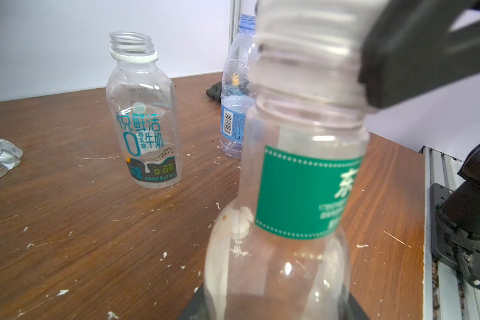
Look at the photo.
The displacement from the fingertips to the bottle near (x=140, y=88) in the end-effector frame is 128 mm to the left, 69 mm up and 153 mm forward.
